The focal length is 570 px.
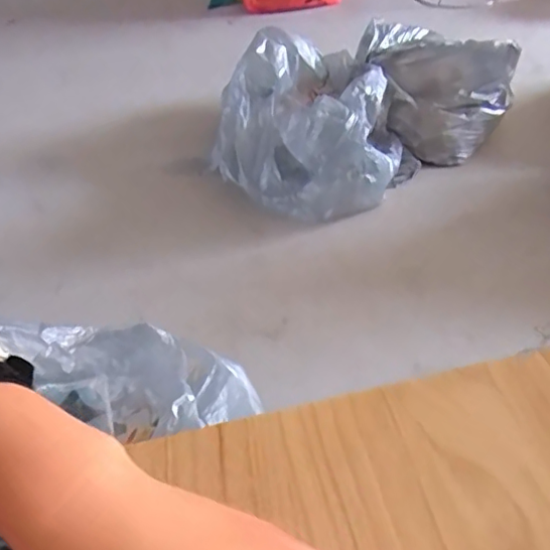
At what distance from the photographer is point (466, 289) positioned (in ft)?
3.606

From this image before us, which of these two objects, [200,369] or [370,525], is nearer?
[370,525]

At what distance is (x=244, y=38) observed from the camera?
7.448ft

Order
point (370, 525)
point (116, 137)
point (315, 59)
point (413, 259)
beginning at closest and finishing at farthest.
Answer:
point (370, 525) → point (413, 259) → point (315, 59) → point (116, 137)

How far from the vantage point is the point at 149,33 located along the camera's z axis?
2.562m

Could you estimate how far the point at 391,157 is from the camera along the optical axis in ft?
4.266

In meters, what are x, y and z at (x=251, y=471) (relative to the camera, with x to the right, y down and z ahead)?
(-0.013, 0.107, 0.311)

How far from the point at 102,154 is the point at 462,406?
1.576m

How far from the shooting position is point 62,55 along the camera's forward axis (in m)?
2.288

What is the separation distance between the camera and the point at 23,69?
2212 mm

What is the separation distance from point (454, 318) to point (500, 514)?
2.546ft

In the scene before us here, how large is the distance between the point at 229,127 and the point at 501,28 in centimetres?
125.5

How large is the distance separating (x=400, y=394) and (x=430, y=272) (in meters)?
0.844

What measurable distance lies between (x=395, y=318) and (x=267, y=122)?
59.8 centimetres

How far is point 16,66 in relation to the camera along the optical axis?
7.259 feet

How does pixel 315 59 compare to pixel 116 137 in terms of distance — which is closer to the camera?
pixel 315 59

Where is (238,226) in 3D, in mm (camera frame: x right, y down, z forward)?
(-85, -113, 1318)

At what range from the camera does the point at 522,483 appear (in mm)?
291

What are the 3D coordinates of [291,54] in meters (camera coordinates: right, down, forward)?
(0.042, -0.562, 1.455)

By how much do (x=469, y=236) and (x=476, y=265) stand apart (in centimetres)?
9.8

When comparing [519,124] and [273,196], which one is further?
[519,124]

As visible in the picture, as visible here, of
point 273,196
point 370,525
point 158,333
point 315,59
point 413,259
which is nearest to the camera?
point 370,525

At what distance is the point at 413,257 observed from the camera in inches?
46.49
